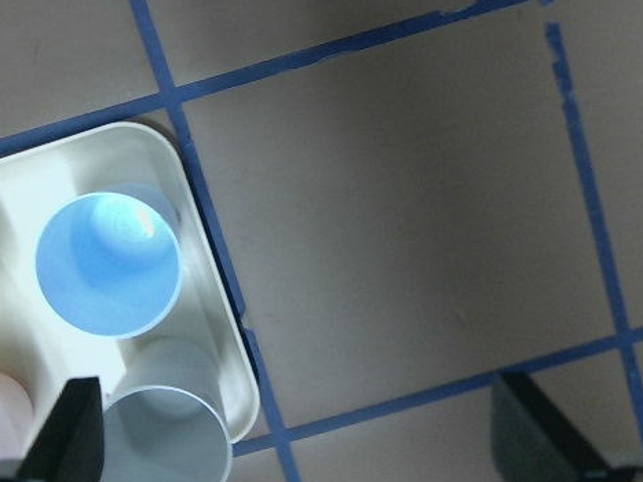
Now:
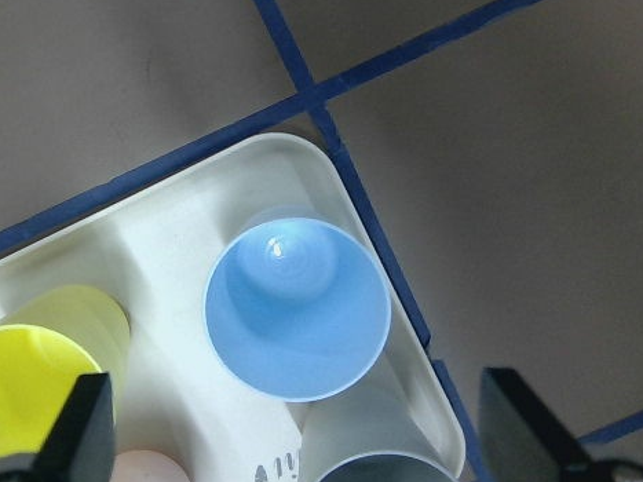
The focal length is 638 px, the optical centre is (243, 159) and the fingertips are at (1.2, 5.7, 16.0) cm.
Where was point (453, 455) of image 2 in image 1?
[250, 409]
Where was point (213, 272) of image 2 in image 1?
[47, 226]
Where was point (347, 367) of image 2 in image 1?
[144, 317]
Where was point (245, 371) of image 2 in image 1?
[68, 311]
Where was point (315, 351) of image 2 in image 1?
[128, 303]
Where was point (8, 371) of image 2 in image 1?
out of view
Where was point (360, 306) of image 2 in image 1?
[170, 272]
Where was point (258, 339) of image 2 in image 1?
[88, 288]
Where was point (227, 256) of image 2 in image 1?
[66, 216]
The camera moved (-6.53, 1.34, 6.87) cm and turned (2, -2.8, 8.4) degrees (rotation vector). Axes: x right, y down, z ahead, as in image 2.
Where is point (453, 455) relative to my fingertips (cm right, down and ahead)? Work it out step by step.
Match in image 1: (250, 409)
Lens distortion: small
Without the rotation = (250, 409) rotated by (-2, 2.8, -8.4) degrees = (320, 430)
Disparity in x = 320 − 453 = -133 px
Pixels from centre = 320 − 243 = 77 px
Depth = (focal length × move right − pixels from centre × move ahead) ÷ disparity = (638 × (-6.53) − 77 × 6.87) ÷ (-133) = (-4166.14 − 528.99) ÷ (-133) = -4695.13 ÷ (-133) = 35.3 cm
Right of the camera = (x − centre x) × depth ÷ focal length = (453 − 243) × 35.3 ÷ 638 = 11.6 cm
Down from the camera = (y − centre y) × depth ÷ focal length = (455 − 159) × 35.3 ÷ 638 = 16.4 cm
From the fingertips = (right, down, depth) − fingertips = (11.6, 16.4, 35.3) − (1.2, 5.7, 16.0) = (10.4, 10.7, 19.3) cm
Between the fingers? no
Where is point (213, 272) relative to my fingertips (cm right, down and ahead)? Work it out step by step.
Match in image 1: (47, 226)
Lens distortion: small
Without the rotation = (47, 226) rotated by (-2, 2.8, -8.4) degrees = (93, 273)
Disparity in x = 93 − 213 = -120 px
Pixels from centre = 93 − 243 = -150 px
Depth = (focal length × move right − pixels from centre × move ahead) ÷ disparity = (638 × (-6.53) − (-150) × 6.87) ÷ (-120) = (-4166.14 − (-1030.5)) ÷ (-120) = -3135.64 ÷ (-120) = 26.1 cm
Right of the camera = (x − centre x) × depth ÷ focal length = (213 − 243) × 26.1 ÷ 638 = -1.2 cm
Down from the camera = (y − centre y) × depth ÷ focal length = (272 − 159) × 26.1 ÷ 638 = 4.6 cm
From the fingertips = (right, down, depth) − fingertips = (-1.2, 4.6, 26.1) − (1.2, 5.7, 16.0) = (-2.4, -1.1, 10.1) cm
Between the fingers? no
